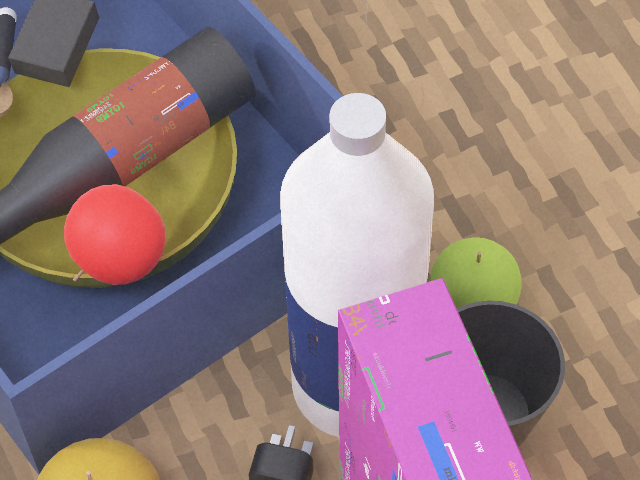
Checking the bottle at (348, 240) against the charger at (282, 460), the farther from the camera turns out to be the charger.
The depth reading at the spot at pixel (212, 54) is 113.4 cm.
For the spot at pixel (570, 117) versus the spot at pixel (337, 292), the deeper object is the spot at pixel (570, 117).
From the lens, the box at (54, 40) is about 118.6 cm away.
